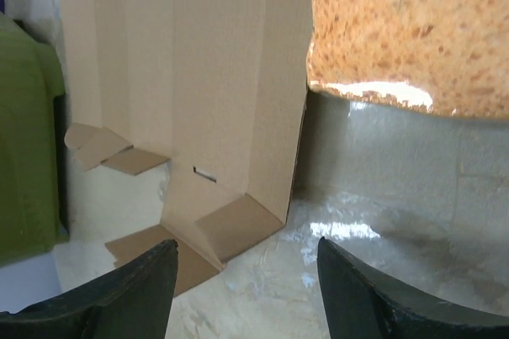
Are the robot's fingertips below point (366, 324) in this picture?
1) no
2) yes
1
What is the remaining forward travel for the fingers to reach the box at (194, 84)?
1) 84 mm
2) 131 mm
2
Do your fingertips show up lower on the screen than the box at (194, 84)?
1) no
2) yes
2
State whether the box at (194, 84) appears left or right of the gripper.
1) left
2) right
1
